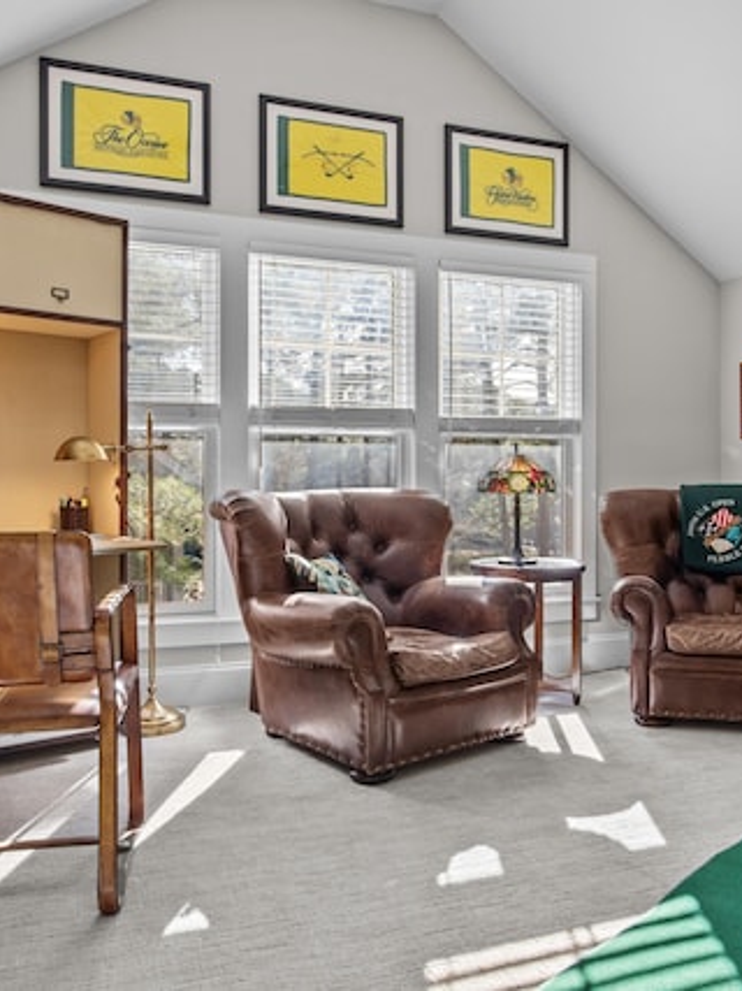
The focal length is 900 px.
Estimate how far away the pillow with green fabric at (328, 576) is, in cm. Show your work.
Edge pixels: (285, 553), (363, 596)
Actual size ≈ 35.8 cm
Apparent size = √((363 − 285)² + (596 − 553)²) = 89 px
Distance = focal length × actual size ÷ apparent size = 900 × 35.8 ÷ 89 = 362.0 cm
